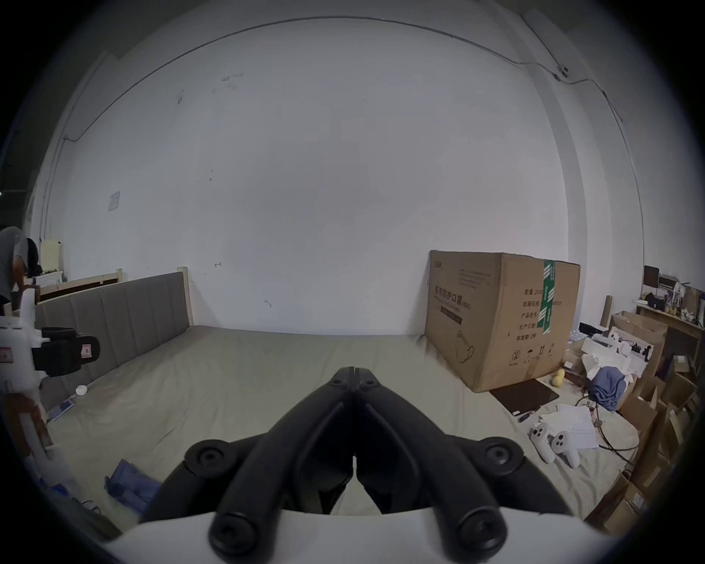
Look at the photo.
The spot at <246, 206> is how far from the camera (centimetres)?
That's 106.5 centimetres.
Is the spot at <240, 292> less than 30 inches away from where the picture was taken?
nope
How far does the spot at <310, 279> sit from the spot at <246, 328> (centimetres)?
About 52.2 centimetres apart.
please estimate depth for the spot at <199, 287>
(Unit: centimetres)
The depth is 112.1 centimetres.
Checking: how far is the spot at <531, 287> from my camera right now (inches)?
About 21.4 inches.
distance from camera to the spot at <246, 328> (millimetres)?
1169 millimetres from the camera.
